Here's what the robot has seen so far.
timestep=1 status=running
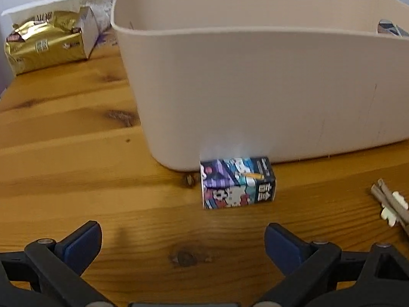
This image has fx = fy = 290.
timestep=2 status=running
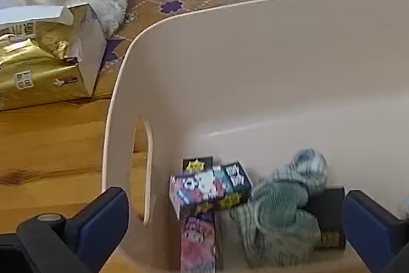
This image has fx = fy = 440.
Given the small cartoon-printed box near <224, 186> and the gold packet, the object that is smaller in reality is the small cartoon-printed box.
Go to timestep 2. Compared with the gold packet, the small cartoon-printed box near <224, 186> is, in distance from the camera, closer.
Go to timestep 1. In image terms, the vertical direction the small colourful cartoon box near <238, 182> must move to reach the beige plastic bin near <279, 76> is up.
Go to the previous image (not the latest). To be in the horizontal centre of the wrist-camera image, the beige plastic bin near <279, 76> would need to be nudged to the left.
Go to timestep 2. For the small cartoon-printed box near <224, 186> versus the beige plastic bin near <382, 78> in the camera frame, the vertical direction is down.
